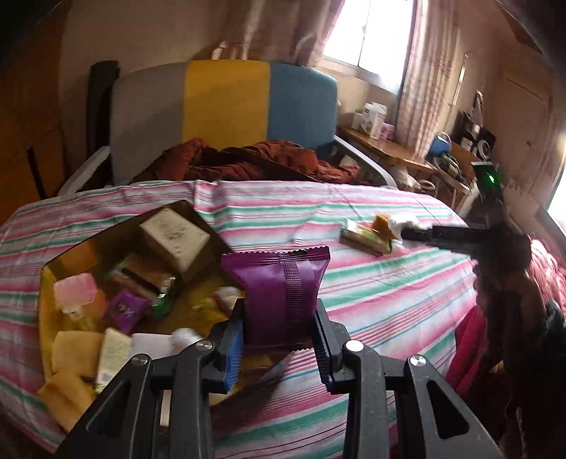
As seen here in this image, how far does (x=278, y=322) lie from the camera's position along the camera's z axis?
0.343ft

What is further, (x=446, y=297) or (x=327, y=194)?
(x=327, y=194)

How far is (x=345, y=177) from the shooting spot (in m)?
0.691

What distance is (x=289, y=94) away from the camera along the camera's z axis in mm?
845

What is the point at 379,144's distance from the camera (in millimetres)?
1081

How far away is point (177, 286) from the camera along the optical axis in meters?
0.258

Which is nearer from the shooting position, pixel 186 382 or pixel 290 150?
pixel 186 382

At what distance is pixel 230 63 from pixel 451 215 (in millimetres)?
1122

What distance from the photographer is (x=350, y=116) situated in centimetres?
126.6

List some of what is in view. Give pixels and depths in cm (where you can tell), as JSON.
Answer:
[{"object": "open brown box", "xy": [66, 256]}, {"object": "rust-red garment", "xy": [248, 162], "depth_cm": 58.9}, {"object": "cluttered wooden desk", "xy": [393, 150], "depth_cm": 107.0}, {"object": "purple snack packet", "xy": [281, 286], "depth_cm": 10.5}, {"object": "sponge", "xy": [382, 222], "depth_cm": 39.8}, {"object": "green-yellow packet", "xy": [364, 235], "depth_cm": 39.0}]

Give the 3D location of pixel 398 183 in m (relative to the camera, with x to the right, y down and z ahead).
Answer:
(0.700, -0.367, 1.094)

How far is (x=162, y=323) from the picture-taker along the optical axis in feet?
0.737

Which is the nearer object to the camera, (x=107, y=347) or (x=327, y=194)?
(x=107, y=347)

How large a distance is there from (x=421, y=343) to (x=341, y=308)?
0.463ft

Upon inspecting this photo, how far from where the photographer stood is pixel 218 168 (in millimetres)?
552

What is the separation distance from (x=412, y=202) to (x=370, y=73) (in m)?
1.211

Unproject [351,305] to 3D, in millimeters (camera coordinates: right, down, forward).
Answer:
(104, 84, 288)

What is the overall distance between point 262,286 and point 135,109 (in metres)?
1.060
